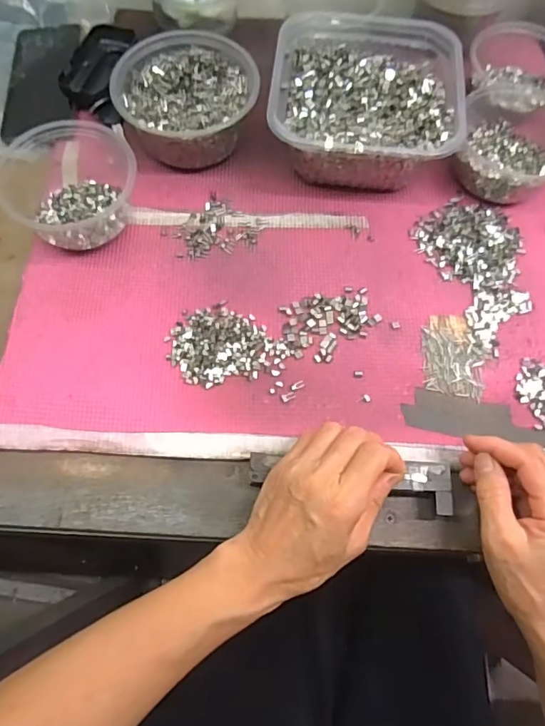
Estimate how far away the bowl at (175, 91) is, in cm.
49.3
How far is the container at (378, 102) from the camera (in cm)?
48.6
